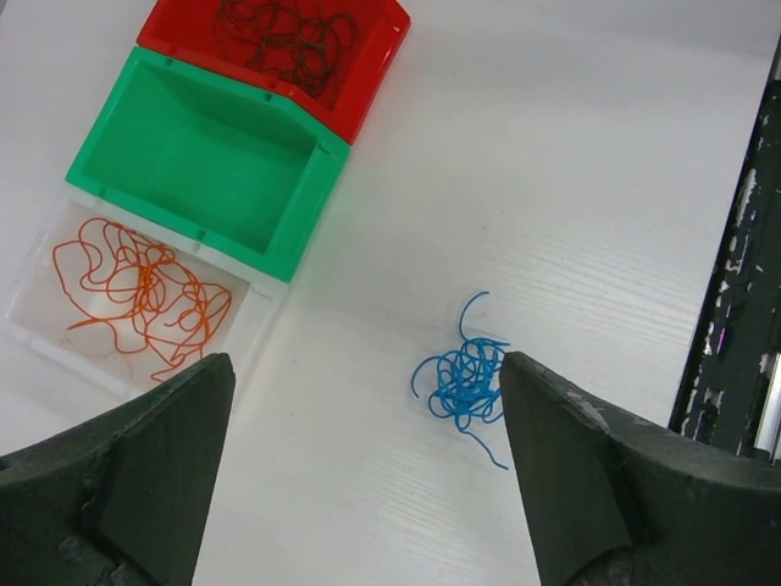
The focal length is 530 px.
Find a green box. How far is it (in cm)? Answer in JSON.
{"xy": [206, 155], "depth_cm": 46.8}
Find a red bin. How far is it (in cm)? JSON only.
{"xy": [304, 48], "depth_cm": 46.6}
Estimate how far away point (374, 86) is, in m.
0.426
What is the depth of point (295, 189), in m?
0.405
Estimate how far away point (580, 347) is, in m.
0.399
